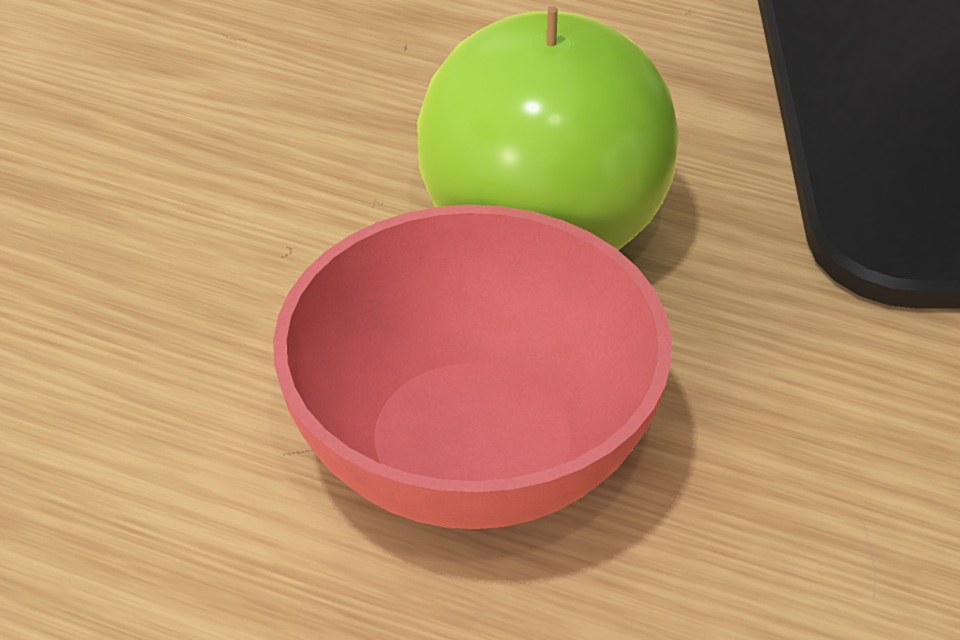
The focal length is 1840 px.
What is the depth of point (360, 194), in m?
0.505
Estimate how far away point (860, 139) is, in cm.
50.6
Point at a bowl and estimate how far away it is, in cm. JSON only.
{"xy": [472, 363], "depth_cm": 45.5}
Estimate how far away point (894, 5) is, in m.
0.550
